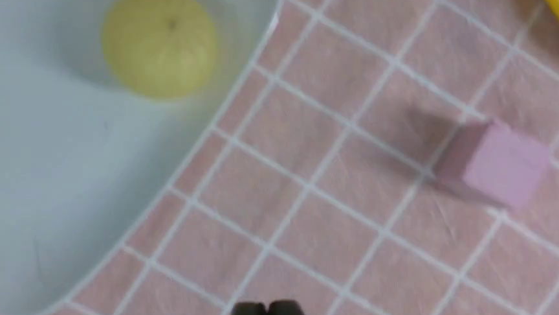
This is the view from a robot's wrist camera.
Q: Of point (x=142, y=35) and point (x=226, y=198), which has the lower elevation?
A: point (x=226, y=198)
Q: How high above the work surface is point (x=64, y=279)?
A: approximately 1.5 cm
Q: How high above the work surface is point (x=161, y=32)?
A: approximately 4.7 cm
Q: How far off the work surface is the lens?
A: approximately 31.5 cm
